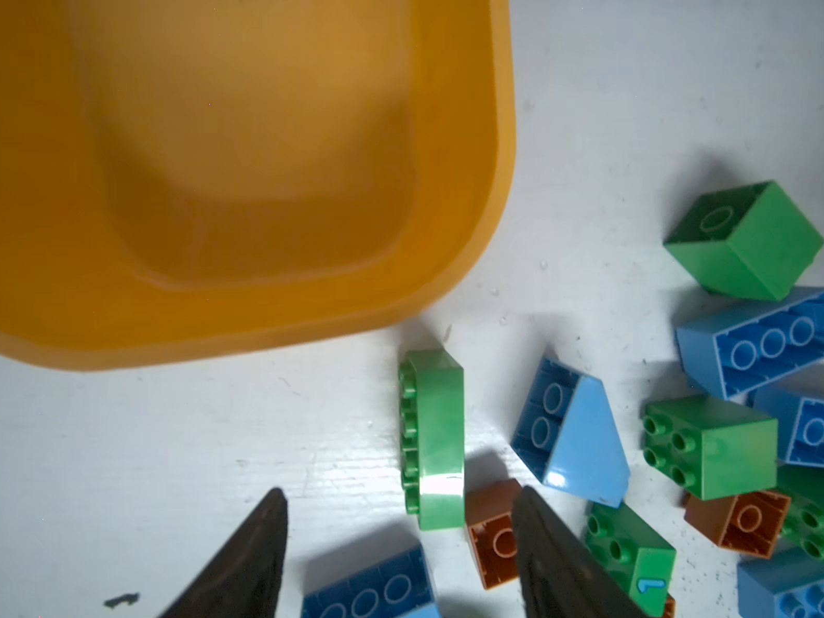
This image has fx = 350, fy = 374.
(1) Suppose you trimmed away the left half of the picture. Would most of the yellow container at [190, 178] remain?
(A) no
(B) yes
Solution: A
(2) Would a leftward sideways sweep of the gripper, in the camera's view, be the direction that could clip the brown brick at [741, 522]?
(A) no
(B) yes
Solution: A
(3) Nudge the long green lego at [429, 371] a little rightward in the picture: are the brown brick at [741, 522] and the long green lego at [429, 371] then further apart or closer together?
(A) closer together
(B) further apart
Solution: A
